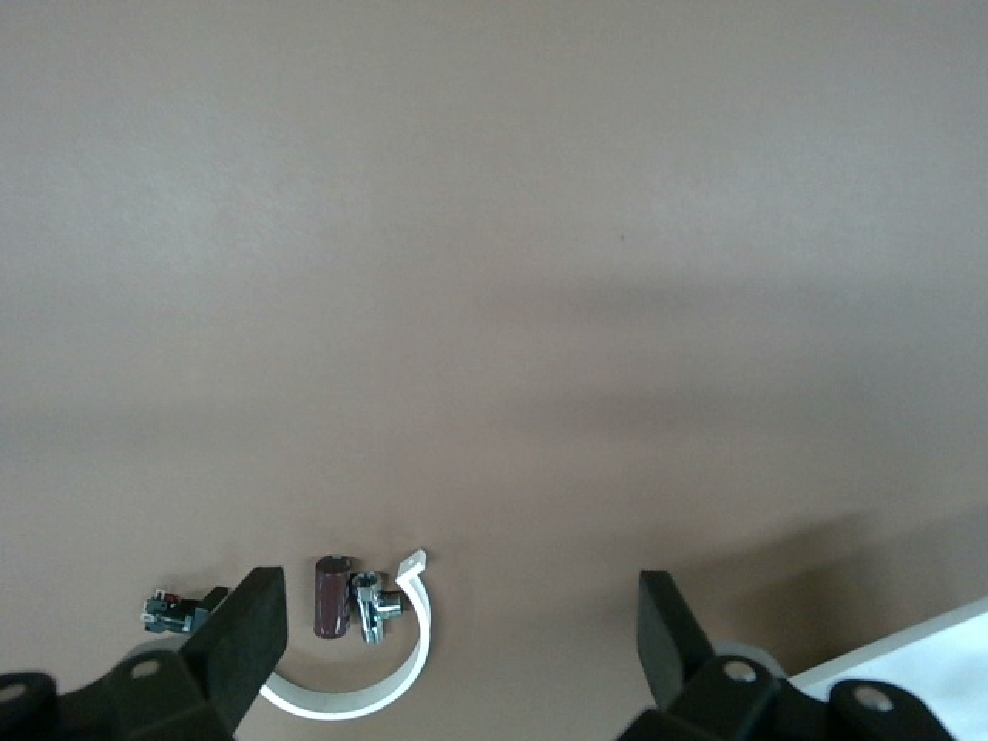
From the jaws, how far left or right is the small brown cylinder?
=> left by 124 millimeters
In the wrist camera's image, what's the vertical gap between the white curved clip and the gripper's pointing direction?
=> down by 254 millimeters
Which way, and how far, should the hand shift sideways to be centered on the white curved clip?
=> left by 148 millimeters
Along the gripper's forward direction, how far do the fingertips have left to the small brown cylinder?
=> 311 millimeters
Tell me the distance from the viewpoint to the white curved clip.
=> 517 millimeters
